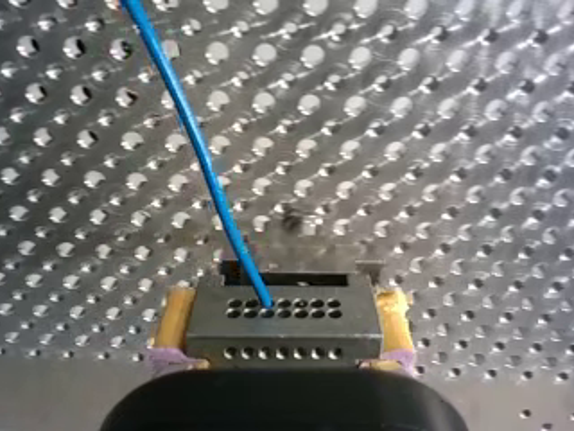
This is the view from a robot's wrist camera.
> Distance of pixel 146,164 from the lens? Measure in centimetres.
Looks like 25.2 centimetres.
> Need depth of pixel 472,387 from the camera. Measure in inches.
Maybe 12.2 inches.
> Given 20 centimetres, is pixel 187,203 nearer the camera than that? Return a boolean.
False
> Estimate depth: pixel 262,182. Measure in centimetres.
Close to 25.4 centimetres.
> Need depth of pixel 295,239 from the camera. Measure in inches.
The camera is 10.5 inches from pixel 295,239.
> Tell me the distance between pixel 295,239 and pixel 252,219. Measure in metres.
0.023 metres
